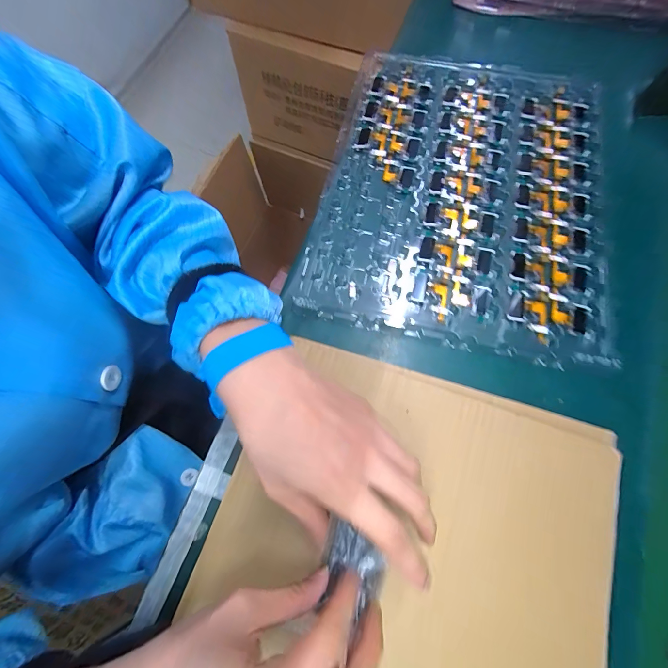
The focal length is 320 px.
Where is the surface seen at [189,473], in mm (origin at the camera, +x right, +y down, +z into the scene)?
(-167, 162, 371)

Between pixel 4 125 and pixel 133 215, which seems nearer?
pixel 4 125

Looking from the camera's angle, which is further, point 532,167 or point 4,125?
point 532,167

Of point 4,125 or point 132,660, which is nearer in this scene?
point 132,660

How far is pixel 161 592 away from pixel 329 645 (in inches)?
6.37

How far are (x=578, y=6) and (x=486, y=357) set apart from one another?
0.531 m

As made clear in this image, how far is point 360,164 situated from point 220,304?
268 mm

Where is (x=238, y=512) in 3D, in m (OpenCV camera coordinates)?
(-0.082, 0.152, 0.273)

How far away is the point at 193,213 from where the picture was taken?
26.6 cm

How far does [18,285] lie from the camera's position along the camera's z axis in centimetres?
20.7

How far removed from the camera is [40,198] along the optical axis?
0.213 metres

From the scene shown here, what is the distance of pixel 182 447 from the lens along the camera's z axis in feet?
1.218

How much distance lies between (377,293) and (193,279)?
17.3cm

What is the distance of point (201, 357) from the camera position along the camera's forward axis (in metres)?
0.214

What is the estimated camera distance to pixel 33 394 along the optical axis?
21.4cm

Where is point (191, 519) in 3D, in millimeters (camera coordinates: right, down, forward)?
(-120, 156, 271)

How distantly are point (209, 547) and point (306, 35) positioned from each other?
0.926 metres

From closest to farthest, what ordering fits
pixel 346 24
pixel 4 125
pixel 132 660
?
1. pixel 132 660
2. pixel 4 125
3. pixel 346 24

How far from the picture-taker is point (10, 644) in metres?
0.206

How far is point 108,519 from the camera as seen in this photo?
0.322m

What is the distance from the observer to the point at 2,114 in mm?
194

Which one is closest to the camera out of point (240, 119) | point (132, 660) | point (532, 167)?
point (132, 660)

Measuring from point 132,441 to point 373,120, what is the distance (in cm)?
46.2
